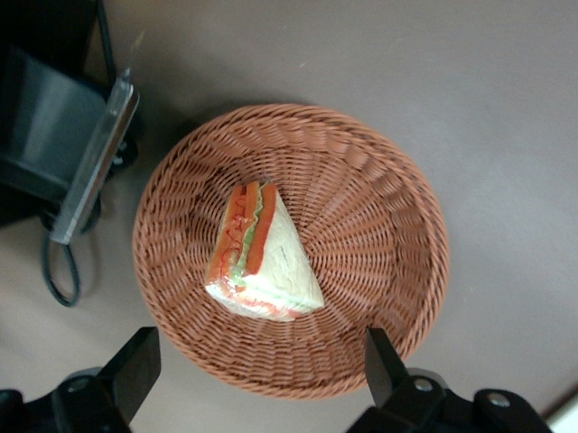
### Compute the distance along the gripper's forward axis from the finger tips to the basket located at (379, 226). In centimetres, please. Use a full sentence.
The remaining forward travel before the fingers are even with the basket located at (379, 226) is 18.7 cm.

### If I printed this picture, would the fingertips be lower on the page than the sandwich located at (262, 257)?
Yes.

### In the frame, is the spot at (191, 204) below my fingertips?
No.

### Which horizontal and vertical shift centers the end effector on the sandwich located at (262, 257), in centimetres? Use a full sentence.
Centering the claw on the sandwich located at (262, 257) means moving it 0.8 cm to the left and 1.0 cm up.

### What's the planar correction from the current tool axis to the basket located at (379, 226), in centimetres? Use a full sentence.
For a straight-on approach to the basket located at (379, 226), shift the end effector 10.0 cm to the right and 1.6 cm up.

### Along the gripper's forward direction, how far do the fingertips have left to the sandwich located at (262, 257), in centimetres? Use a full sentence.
The approach depth from the fingertips to the sandwich located at (262, 257) is about 9.5 cm.

